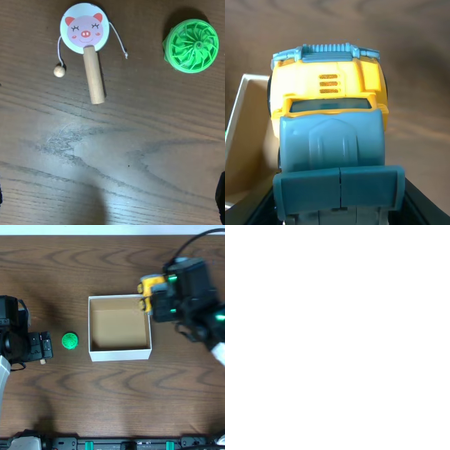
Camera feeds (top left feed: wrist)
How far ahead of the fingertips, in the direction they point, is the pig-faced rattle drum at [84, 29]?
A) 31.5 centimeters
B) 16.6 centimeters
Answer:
B)
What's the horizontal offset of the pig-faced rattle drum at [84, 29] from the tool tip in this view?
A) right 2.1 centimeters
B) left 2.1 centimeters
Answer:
B)
